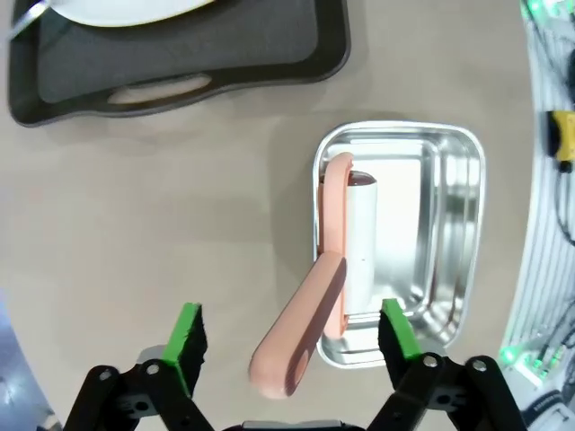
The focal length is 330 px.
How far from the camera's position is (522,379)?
45.9cm

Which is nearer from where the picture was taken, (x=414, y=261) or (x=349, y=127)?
(x=349, y=127)

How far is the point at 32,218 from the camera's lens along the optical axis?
0.245 metres

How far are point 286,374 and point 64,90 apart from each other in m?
0.277

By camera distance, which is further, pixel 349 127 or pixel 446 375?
pixel 349 127

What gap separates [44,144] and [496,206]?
0.429m

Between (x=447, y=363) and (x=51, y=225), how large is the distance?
0.317 m

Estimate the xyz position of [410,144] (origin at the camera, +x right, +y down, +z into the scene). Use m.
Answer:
(0.102, -0.063, 0.251)

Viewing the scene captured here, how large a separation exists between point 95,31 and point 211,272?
23.4 cm

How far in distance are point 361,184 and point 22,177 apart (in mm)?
302

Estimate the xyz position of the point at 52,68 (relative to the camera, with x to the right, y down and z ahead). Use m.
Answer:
(-0.207, -0.134, 0.213)

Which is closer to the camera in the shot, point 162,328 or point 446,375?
point 446,375

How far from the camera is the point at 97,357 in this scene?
0.941 feet

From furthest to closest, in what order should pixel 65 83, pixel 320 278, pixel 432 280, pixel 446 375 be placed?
pixel 432 280, pixel 65 83, pixel 320 278, pixel 446 375

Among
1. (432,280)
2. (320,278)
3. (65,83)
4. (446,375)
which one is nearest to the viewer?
(446,375)

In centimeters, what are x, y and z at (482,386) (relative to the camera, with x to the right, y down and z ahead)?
(5.9, 5.0, 7.7)

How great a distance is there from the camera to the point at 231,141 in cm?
24.5

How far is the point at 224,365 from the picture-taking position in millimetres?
296

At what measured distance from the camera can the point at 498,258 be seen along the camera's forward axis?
0.289 meters

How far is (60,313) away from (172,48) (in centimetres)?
27.7

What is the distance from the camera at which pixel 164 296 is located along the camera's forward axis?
10.77 inches

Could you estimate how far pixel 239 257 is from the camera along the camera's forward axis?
26.9 centimetres

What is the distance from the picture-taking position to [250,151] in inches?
9.76
